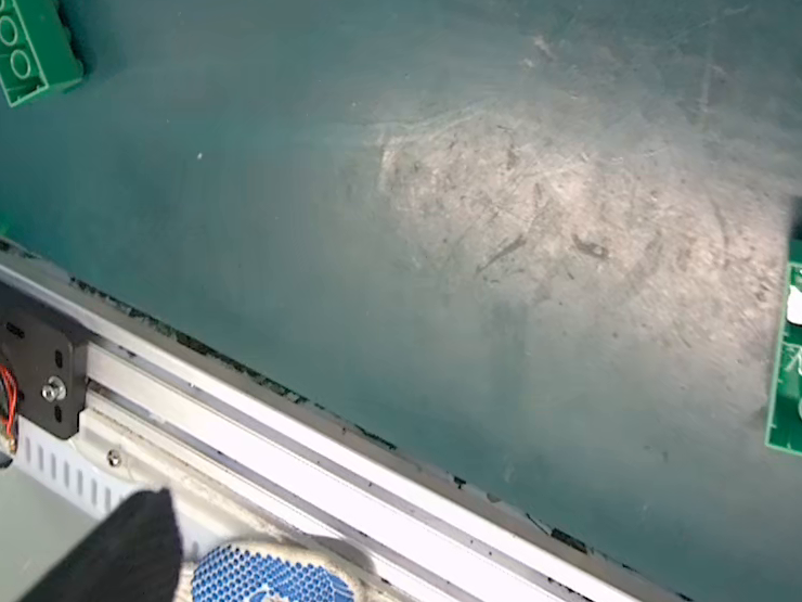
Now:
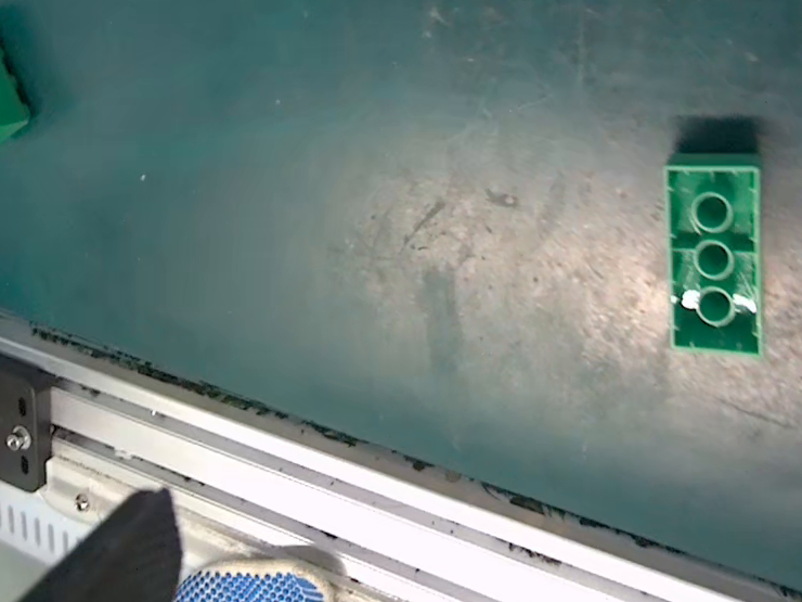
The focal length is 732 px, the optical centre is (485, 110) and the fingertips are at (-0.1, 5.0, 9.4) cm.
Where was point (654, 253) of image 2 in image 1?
[753, 334]
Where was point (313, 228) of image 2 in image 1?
[378, 240]
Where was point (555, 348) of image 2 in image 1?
[627, 405]
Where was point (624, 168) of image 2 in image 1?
[732, 240]
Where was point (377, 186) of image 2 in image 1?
[453, 210]
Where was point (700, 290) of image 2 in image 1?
out of view
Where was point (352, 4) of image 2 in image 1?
[448, 16]
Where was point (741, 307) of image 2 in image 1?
out of view
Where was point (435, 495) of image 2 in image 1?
[473, 515]
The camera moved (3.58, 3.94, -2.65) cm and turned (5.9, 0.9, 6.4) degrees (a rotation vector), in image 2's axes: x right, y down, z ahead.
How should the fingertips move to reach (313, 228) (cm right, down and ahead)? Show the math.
Match in image 1: (378, 240)
Lens distortion: small
Corrected for the turn = (378, 240) rotated by (-5.9, -0.9, -6.4) degrees = (383, 332)
Disparity in y = 332 - 228 = 104 px
Pixels from centre = 332 - 110 = 222 px
Depth = (focal length × move down - pixels from centre × move ahead) / disparity = (732 × 3.94 - 222 × (-2.65)) / 104 = (2884.08 - (-588.3)) / 104 = 3472.38 / 104 = 33.4 cm
Right of the camera ≈ -7.9 cm
Down from the camera ≈ 5.0 cm
Offset = (right, down, depth) - fingertips = (-7.9, 5.0, 33.4) - (-0.1, 5.0, 9.4) = (-7.8, 0.0, 24.0) cm
Between the fingers? no
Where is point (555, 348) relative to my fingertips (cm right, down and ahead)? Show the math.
Match in image 1: (627, 405)
Lens distortion: small
Corrected for the turn = (627, 405) rotated by (-5.9, -0.9, -6.4) degrees = (659, 477)
Disparity in y = 477 - 348 = 129 px
Pixels from centre = 477 - 110 = 367 px
Depth = (focal length × move down - pixels from centre × move ahead) / disparity = (732 × 3.94 - 367 × (-2.65)) / 129 = (2884.08 - (-972.55)) / 129 = 3856.63 / 129 = 29.9 cm
Right of the camera ≈ 2.8 cm
Down from the camera ≈ 9.1 cm
Offset = (right, down, depth) - fingertips = (2.8, 9.1, 29.9) - (-0.1, 5.0, 9.4) = (2.9, 4.1, 20.5) cm
Between the fingers? no
